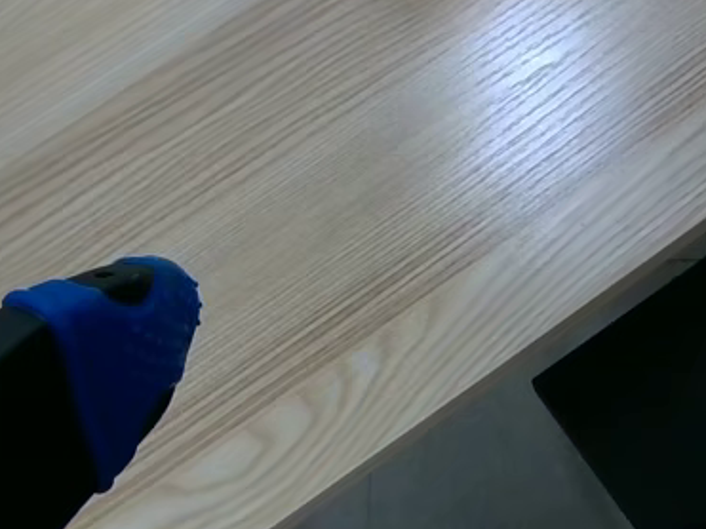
[INFO] estimated 3D distance, the spot at pixel <419, 404> to the spot at pixel <611, 143>: 0.119 metres
[INFO] nearer to lens (the spot at pixel <470, 59> / the spot at pixel <44, 145>): The spot at pixel <470, 59>
[INFO] the spot at pixel <476, 14> depth (from camera): 0.307 metres
[INFO] the spot at pixel <438, 271> range from camera: 0.272 metres
[INFO] the spot at pixel <419, 404> depth: 0.257 metres
[INFO] range to the spot at pixel <651, 488>: 0.438 metres
[INFO] the spot at pixel <611, 143> camera range: 0.270 metres
[INFO] range the spot at pixel <651, 488> to the spot at pixel <44, 145>: 0.380 metres
